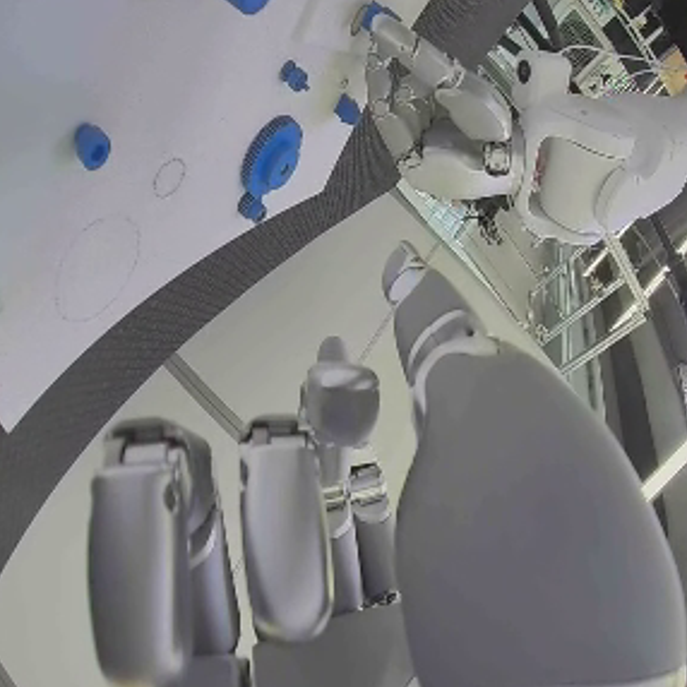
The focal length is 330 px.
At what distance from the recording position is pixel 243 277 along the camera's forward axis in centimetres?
43.0

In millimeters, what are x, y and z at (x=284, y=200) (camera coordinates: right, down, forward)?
(-72, -134, 377)

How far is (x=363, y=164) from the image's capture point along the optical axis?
52.3 cm

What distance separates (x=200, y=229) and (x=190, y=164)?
0.068m

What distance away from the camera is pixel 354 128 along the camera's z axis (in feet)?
1.279

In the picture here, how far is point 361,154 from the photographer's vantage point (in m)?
0.481

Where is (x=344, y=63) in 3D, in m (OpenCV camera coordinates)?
(-0.009, -0.207, 0.268)

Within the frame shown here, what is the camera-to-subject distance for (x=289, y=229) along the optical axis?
460mm

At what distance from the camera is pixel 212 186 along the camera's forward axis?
247 mm

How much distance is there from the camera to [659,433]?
5.253ft

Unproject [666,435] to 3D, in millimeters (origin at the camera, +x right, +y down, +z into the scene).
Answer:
(2324, 454, 1530)

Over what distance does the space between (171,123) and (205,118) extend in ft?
0.089

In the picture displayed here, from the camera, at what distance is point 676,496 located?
1.311 m

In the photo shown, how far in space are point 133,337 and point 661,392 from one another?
299.8 centimetres

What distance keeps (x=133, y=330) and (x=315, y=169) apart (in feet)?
0.809

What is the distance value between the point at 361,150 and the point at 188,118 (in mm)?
335

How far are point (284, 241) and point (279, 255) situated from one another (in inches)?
1.03

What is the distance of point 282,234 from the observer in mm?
451
